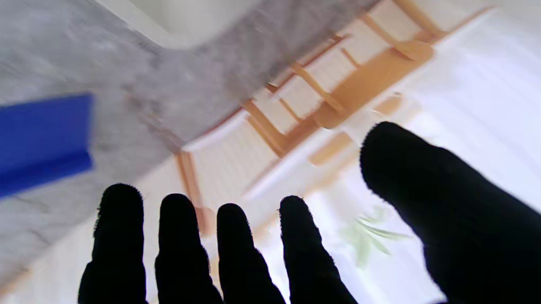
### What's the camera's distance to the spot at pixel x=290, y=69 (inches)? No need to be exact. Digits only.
17

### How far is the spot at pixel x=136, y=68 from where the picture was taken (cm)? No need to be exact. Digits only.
24

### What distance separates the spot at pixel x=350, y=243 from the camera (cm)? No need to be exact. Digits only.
35

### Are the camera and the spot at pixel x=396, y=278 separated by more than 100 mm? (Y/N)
Y

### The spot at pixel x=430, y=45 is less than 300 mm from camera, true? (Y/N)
N

